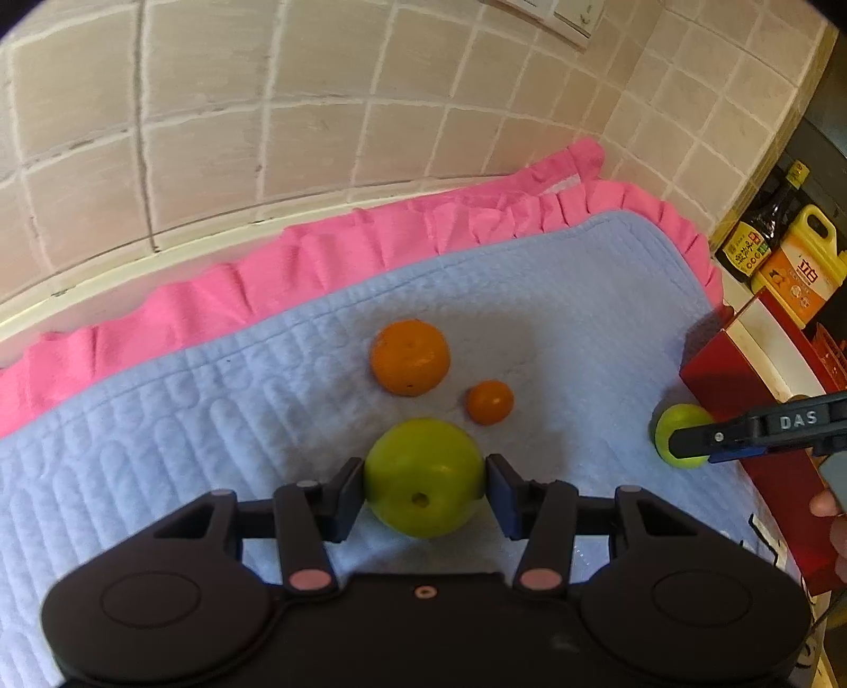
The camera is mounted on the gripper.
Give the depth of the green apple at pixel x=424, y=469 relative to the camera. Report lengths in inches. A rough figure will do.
5 inches
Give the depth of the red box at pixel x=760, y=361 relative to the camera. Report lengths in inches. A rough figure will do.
14 inches
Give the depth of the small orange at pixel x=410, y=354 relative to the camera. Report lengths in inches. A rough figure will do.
8 inches
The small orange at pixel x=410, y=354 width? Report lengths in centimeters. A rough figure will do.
4 centimeters
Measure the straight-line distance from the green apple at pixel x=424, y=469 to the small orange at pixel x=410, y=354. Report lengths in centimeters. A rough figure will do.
8 centimeters
